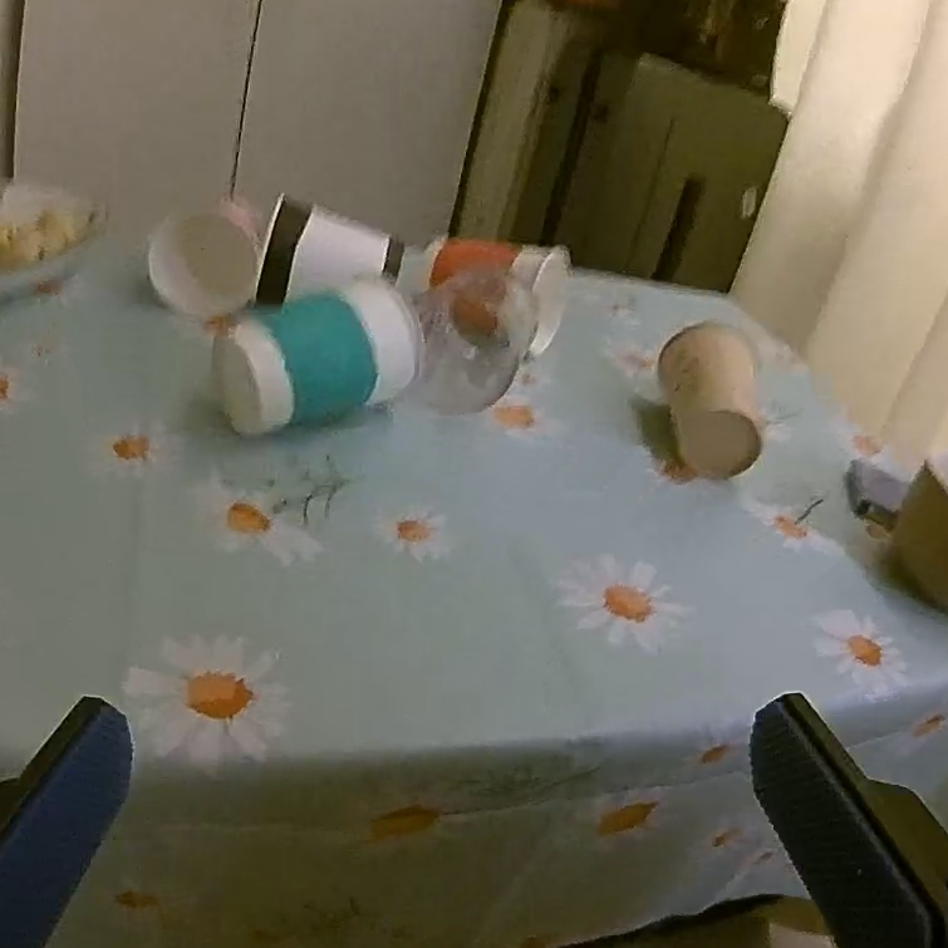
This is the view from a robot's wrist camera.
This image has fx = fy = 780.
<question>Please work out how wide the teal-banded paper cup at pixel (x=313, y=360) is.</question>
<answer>I'd say 6.4 cm.</answer>
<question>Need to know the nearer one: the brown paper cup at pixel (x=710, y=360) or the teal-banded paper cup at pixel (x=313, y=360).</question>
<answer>The nearer one is the teal-banded paper cup.</answer>
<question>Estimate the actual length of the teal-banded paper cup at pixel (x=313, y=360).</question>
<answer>Somewhere around 10.7 cm.</answer>
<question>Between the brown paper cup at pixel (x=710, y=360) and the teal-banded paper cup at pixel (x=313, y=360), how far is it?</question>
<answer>Close to 24.3 cm.</answer>
